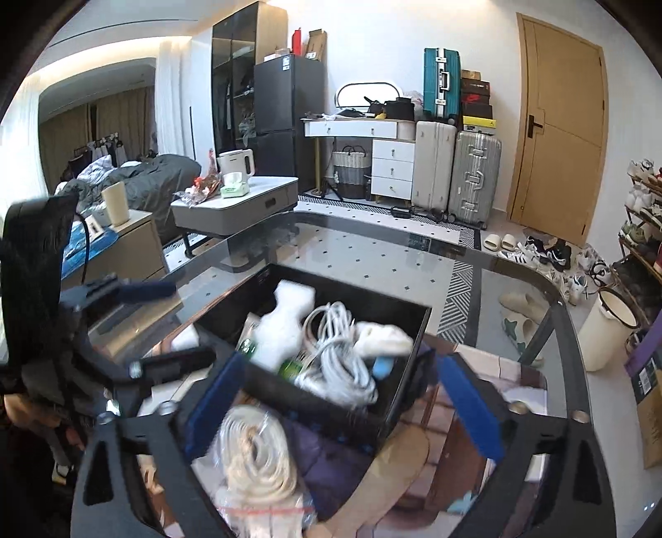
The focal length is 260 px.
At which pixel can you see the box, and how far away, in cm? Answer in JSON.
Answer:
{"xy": [331, 400], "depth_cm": 14.1}

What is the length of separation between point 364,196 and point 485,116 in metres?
1.290

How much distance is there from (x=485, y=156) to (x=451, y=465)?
74.16 inches

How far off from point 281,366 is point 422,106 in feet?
6.904

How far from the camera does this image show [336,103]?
6.627 feet

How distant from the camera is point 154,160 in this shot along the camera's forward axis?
1.581m

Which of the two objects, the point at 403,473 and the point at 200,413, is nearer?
the point at 200,413

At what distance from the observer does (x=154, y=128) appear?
2.575 m

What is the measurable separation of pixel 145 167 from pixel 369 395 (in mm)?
2412

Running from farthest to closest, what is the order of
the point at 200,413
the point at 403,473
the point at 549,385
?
1. the point at 549,385
2. the point at 403,473
3. the point at 200,413

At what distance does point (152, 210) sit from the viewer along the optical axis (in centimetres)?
134.0

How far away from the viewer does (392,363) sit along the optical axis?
17.2cm

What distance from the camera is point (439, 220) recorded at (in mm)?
1827

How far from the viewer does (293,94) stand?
5.777 ft

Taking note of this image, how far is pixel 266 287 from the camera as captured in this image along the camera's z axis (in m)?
0.271

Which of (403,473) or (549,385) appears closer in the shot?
(403,473)

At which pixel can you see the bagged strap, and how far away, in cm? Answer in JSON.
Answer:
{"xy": [256, 450], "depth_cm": 15.5}

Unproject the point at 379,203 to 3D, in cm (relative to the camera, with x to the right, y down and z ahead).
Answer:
(31.1, -71.5, 210.4)

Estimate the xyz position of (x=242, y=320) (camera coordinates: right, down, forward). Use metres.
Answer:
(-0.103, 0.034, 0.245)
